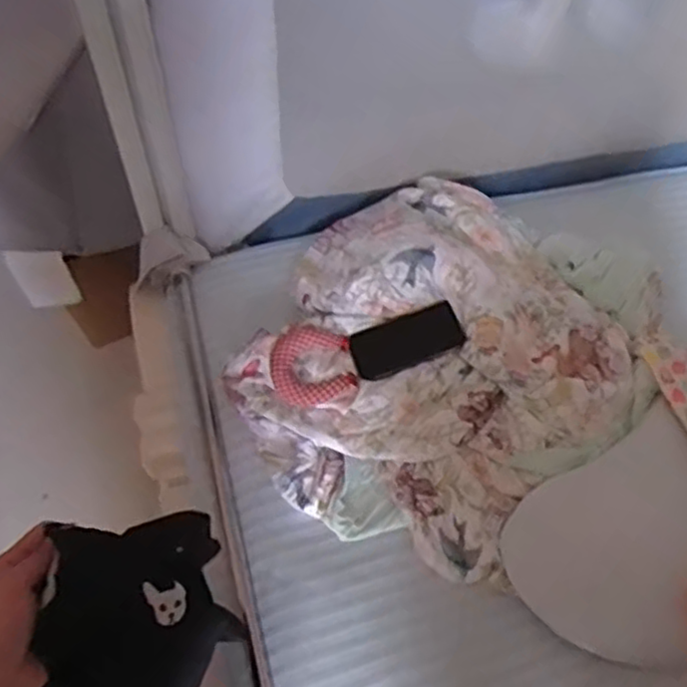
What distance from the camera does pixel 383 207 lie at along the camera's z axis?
1.159m

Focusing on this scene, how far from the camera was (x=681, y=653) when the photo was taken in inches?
31.70

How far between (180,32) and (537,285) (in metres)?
0.588

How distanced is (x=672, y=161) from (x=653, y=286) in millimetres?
396

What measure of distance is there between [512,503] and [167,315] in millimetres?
626

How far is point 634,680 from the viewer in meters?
0.804

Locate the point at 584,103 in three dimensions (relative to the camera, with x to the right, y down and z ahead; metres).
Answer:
(0.715, -0.709, 2.035)

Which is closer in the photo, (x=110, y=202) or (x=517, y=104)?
(x=110, y=202)

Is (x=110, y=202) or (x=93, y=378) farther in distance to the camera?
(x=93, y=378)

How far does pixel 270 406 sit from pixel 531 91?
5.291 feet

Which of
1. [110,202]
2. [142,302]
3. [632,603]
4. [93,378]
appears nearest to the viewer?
[632,603]

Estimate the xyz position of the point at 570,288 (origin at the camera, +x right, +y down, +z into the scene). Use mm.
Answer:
(354, -85, 1062)

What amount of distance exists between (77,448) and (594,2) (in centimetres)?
185.9

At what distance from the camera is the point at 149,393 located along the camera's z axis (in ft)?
3.655

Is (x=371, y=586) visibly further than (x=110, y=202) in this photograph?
No

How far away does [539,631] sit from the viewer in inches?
32.82

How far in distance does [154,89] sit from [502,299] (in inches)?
21.10

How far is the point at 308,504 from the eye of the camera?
93.0cm

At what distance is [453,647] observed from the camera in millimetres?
840

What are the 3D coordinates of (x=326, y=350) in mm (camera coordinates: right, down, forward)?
(-21, 11, 982)

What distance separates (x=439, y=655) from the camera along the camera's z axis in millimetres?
836

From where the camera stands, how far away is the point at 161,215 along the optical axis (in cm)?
111.0

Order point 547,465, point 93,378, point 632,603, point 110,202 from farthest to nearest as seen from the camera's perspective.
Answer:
point 93,378, point 110,202, point 547,465, point 632,603
